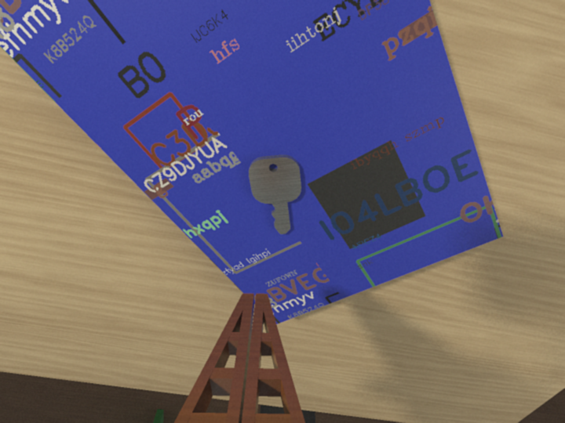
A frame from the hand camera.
Would lining up on point (466, 336) mean heading right? (yes/no)
=> yes
Is the key less than 30 millimetres from the gripper's fingertips? (yes/no)
=> no
Looking down the gripper's axis, how far ahead of the tips is point (286, 171)?
=> 44 millimetres
What direction, left or right, puts the gripper in line with point (411, 410)?
=> right
